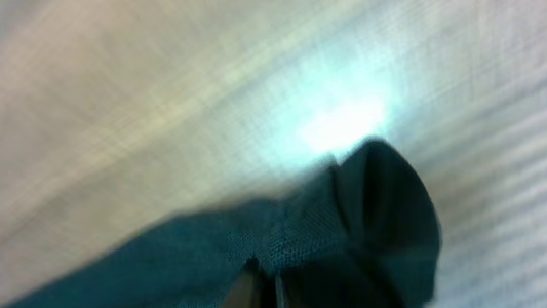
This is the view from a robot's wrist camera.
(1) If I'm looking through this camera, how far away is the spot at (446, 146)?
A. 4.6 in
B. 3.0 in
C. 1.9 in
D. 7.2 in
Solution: D.
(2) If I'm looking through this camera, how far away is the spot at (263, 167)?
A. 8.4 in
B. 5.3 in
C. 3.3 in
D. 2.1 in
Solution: A.
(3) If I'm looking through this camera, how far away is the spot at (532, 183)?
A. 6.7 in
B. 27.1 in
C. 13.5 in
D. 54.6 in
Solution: A.
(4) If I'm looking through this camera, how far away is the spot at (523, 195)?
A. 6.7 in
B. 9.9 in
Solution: A.
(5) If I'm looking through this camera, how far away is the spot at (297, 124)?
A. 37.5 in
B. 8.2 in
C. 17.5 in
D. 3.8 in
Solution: B.
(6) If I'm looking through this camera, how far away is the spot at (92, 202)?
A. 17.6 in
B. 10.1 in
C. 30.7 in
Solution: B.
